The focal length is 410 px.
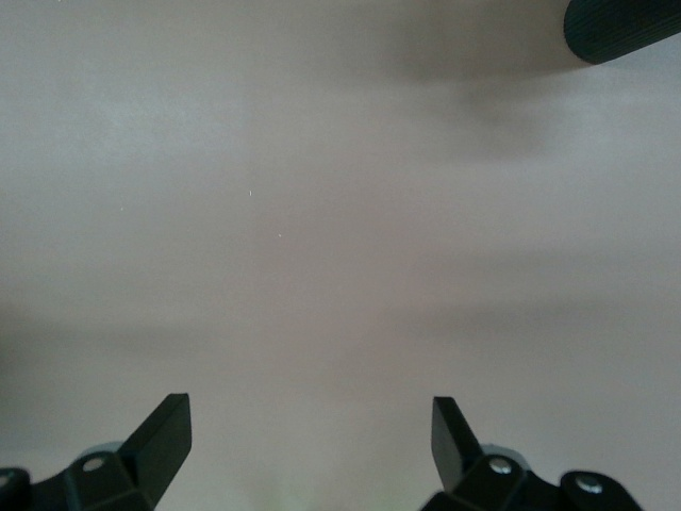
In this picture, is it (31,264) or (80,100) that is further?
(31,264)

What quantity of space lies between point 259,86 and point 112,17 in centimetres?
19.3

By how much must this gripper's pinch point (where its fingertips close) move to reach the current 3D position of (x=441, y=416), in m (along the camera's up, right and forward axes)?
(0.007, 0.043, -0.029)

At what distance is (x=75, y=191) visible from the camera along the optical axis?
21.28 inches

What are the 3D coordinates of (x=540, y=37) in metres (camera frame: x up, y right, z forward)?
(0.275, 0.247, 0.511)

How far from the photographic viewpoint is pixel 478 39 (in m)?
0.511

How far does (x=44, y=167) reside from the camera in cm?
53.3

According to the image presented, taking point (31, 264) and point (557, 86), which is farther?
point (31, 264)

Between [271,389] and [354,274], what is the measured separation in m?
0.211

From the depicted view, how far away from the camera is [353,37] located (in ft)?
1.667

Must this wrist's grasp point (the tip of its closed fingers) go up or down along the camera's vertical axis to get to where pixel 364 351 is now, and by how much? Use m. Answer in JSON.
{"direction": "down", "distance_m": 0.077}

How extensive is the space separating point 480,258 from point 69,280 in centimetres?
56.9

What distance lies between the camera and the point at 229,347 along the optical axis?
589 mm

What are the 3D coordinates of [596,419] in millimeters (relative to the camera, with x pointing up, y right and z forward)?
(-248, 386, 621)

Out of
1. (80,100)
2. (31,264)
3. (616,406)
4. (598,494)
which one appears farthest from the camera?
(616,406)

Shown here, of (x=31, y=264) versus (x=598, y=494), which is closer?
(x=598, y=494)

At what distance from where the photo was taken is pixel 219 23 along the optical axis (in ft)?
1.647

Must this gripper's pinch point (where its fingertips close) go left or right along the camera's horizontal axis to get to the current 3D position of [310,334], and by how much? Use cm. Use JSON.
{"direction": "left", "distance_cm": 3.6}

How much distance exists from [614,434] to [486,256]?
0.356 meters

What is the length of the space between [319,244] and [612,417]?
51.7cm

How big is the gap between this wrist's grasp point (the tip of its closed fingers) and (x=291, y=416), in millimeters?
488

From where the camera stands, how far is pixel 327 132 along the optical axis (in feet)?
1.743

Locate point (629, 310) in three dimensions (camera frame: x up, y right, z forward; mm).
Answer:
(-76, 412, 587)

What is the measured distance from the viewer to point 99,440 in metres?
0.617

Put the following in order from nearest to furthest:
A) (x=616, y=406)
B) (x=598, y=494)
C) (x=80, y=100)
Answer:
(x=598, y=494)
(x=80, y=100)
(x=616, y=406)

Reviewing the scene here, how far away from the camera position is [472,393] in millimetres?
609

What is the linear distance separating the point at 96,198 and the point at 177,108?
0.535 feet
